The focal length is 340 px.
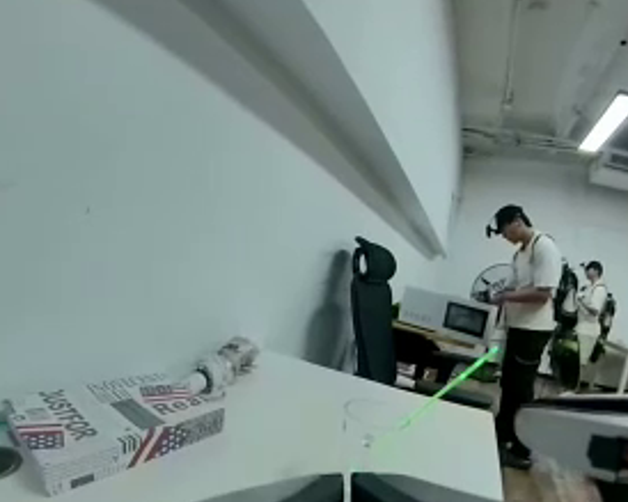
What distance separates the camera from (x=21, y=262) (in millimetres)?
379

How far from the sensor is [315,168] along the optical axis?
1.105m

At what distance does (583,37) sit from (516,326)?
8.599ft

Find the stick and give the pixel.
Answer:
[432, 395]

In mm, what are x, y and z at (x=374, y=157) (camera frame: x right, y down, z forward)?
(244, -389, 1398)

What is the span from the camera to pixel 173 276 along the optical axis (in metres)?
0.626

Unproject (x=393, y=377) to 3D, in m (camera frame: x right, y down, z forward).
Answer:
(0.341, 0.544, 1.401)

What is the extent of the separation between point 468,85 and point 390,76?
2.868m

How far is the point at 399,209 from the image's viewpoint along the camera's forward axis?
2.304m

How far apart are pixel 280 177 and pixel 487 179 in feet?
15.057

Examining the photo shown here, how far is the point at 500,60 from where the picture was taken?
2.840 m

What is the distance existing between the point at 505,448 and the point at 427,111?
220.4 centimetres

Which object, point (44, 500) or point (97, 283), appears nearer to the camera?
point (44, 500)

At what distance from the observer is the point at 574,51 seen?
250.4 cm

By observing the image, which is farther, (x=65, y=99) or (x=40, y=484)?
(x=65, y=99)

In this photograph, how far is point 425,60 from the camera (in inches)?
63.95

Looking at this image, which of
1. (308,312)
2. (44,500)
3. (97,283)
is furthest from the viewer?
(308,312)

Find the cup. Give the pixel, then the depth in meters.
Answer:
(354, 427), 0.539 meters

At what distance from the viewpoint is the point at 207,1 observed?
1.946 feet
